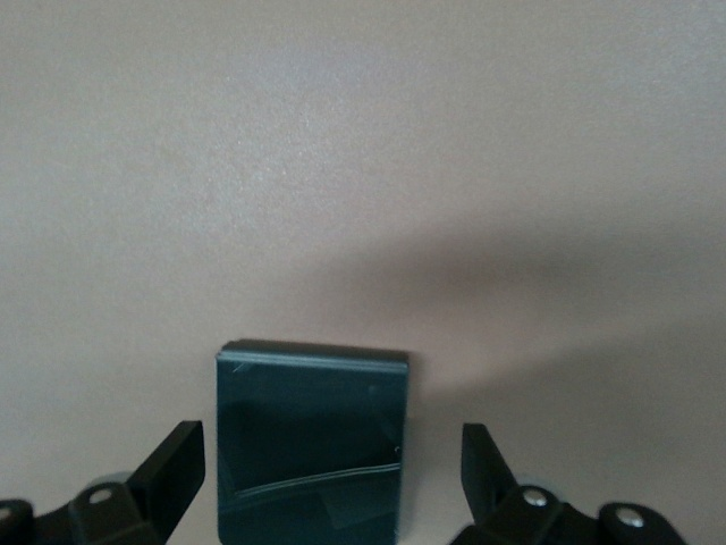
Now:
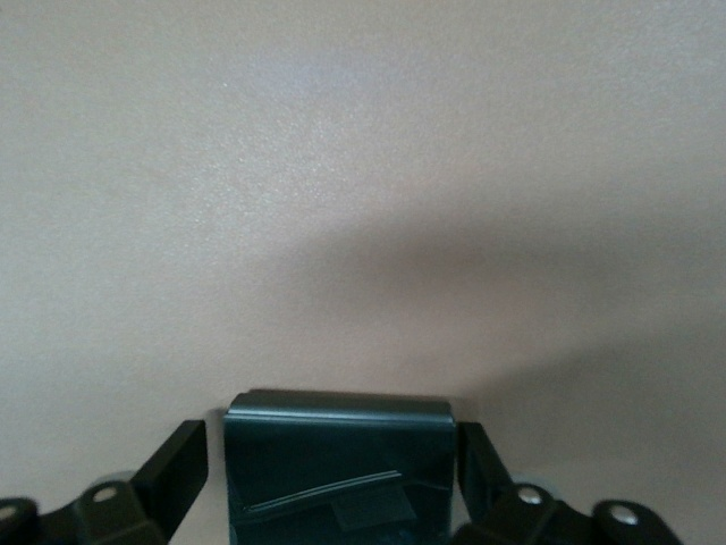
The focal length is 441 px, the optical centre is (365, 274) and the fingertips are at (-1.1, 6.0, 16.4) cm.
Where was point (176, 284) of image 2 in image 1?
[179, 246]
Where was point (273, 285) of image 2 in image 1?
[263, 250]
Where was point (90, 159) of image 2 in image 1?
[110, 137]
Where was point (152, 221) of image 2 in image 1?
[161, 192]
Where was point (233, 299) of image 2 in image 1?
[227, 260]
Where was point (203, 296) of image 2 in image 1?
[202, 257]
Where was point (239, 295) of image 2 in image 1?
[233, 257]
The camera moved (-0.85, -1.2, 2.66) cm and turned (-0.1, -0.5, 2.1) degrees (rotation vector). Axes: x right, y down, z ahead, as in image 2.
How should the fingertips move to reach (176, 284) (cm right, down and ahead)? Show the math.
In image 1: (179, 246)
Lens distortion: small
Corrected for the turn = (179, 246) rotated by (0.1, 0.5, -2.1) degrees = (183, 252)
Disparity in y = 252 - 284 = -32 px
Pixels from centre = 252 - 274 = -22 px
Depth = (focal length * move down - pixels from centre * move ahead) / disparity = (441 * (-1.2) - (-22) * 2.66) / (-32) = (-529.2 - (-58.52)) / (-32) = -470.68 / (-32) = 14.7 cm
Right of the camera = (x - centre x) * depth / focal length = (176 - 365) * 14.7 / 441 = -6.3 cm
Down from the camera = (y - centre y) * depth / focal length = (284 - 274) * 14.7 / 441 = 0.3 cm
From the fingertips = (right, down, depth) - fingertips = (-6.3, 0.3, 14.7) - (-1.1, 6.0, 16.4) = (-5.2, -5.7, -1.7) cm
Between the fingers? no
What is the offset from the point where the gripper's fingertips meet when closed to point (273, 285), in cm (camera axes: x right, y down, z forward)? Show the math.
In image 1: (263, 250)
Lens distortion: small
Corrected for the turn = (263, 250) rotated by (0.1, 0.5, -2.1) degrees = (266, 253)
Disparity in y = 253 - 285 = -32 px
Pixels from centre = 253 - 274 = -21 px
Depth = (focal length * move down - pixels from centre * move ahead) / disparity = (441 * (-1.2) - (-21) * 2.66) / (-32) = (-529.2 - (-55.86)) / (-32) = -473.34 / (-32) = 14.8 cm
Right of the camera = (x - centre x) * depth / focal length = (273 - 365) * 14.8 / 441 = -3.1 cm
Down from the camera = (y - centre y) * depth / focal length = (285 - 274) * 14.8 / 441 = 0.4 cm
From the fingertips = (right, down, depth) - fingertips = (-3.1, 0.4, 14.8) - (-1.1, 6.0, 16.4) = (-2.0, -5.6, -1.6) cm
Between the fingers? no
